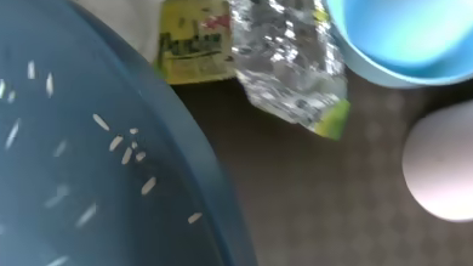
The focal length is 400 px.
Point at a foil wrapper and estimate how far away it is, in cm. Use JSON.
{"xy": [290, 69], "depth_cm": 22.5}
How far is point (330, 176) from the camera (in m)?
0.255
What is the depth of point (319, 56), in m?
0.223
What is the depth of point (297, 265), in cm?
25.0
